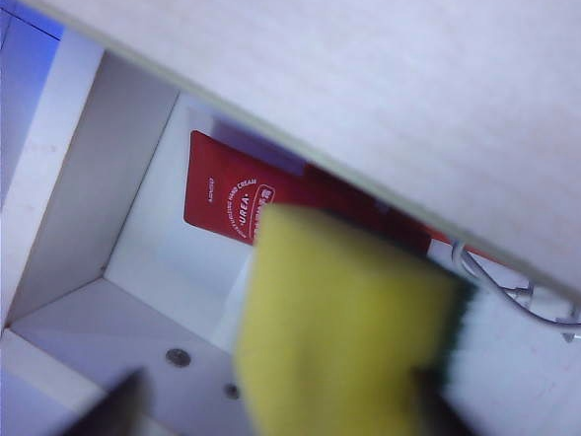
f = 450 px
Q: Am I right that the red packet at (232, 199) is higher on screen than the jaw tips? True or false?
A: True.
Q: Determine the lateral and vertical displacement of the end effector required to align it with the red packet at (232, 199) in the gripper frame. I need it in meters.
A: In gripper coordinates, pointing the fingers straight at the red packet at (232, 199) calls for a shift of 0.035 meters left and 0.029 meters down.
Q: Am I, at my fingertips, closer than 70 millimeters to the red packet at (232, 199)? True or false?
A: False
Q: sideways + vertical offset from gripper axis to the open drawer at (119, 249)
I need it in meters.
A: To center the open drawer at (119, 249) on the tool axis, the gripper moves 0.105 meters left and 0.072 meters down.
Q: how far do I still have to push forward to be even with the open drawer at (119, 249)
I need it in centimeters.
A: The gripper's remaining advance to be level with the open drawer at (119, 249) is 13.2 centimeters.
